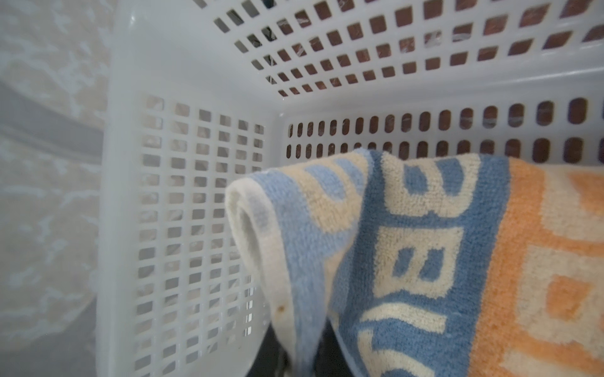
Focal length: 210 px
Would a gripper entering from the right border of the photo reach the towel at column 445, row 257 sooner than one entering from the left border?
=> yes
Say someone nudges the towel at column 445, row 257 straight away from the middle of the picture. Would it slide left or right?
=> right
